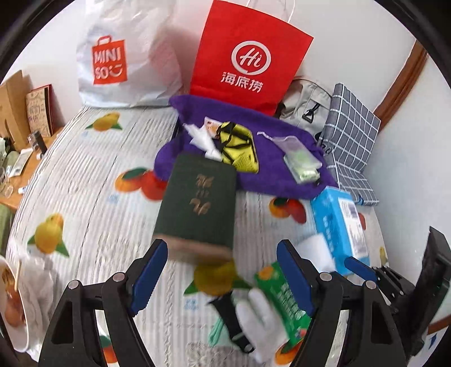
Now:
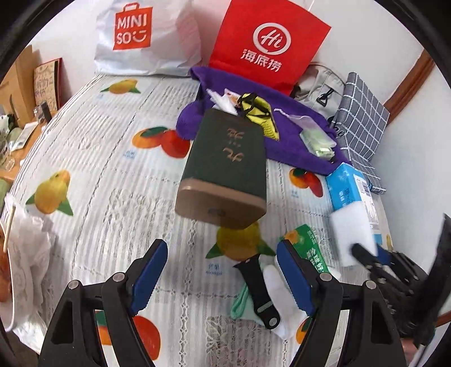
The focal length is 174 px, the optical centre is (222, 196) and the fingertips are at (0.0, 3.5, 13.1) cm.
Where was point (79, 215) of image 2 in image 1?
[74, 256]
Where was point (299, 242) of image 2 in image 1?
[273, 277]
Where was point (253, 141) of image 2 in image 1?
[223, 185]
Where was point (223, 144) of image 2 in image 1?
[191, 195]
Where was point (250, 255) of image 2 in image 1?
[226, 290]
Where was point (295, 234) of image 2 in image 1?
[270, 270]
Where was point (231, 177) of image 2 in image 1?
[197, 230]
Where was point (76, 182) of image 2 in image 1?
[69, 225]
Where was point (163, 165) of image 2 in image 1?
[143, 209]
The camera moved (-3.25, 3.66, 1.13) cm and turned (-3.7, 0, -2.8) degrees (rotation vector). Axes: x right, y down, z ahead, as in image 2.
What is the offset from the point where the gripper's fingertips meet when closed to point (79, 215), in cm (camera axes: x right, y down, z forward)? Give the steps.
In image 1: (74, 256)
Lens distortion: too large to triangulate
Depth by eye ≈ 14.2 cm
Right of the camera ≈ -15.8 cm
Down from the camera ≈ 2.1 cm
From the fingertips = (right, down, depth) - fingertips = (-15.8, 2.1, 14.2) - (0.0, 3.5, 13.1) = (-15.8, -1.4, 1.1) cm
Is that point where the fingertips would close? no
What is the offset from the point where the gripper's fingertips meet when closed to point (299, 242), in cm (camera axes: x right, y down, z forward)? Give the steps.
In image 1: (273, 277)
Lens distortion: noticeable, but triangulation still works here
Without the rotation = (273, 277) rotated by (3.7, 0, 2.8) degrees = (268, 266)
Parallax in x = 268 - 299 = -31 px
Pixels from centre = 268 - 222 = 46 px
Depth = (focal length × move right - pixels from centre × move ahead) / parallax = (174 × (-3.25) - 46 × 1.13) / (-31) = (-565.5 - 51.98) / (-31) = -617.48 / (-31) = 19.9 cm
Right of the camera ≈ 9.7 cm
Down from the camera ≈ 5.9 cm
From the fingertips = (right, down, depth) - fingertips = (9.7, 5.9, 19.9) - (0.0, 3.5, 13.1) = (9.7, 2.4, 6.8) cm
Is that point where the fingertips would close? no
